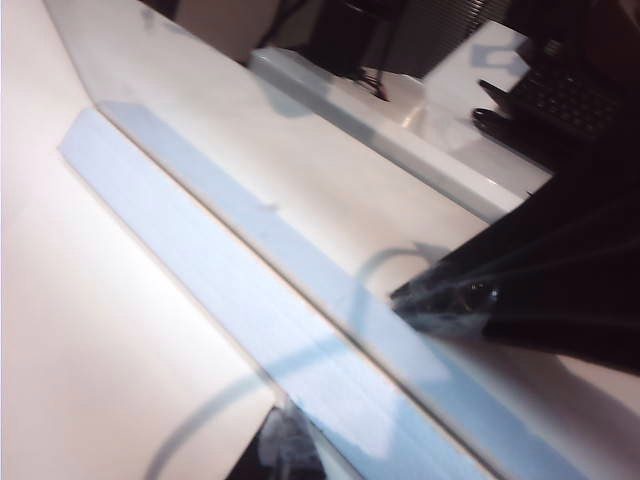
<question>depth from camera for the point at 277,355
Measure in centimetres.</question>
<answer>10 centimetres.</answer>
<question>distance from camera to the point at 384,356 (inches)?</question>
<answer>4 inches.</answer>
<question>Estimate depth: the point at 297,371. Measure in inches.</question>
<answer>4 inches.</answer>
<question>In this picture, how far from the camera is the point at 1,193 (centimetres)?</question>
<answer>15 centimetres.</answer>
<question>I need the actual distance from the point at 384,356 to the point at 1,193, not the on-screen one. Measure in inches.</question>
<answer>5 inches.</answer>
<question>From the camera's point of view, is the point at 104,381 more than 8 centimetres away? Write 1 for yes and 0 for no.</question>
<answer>1</answer>
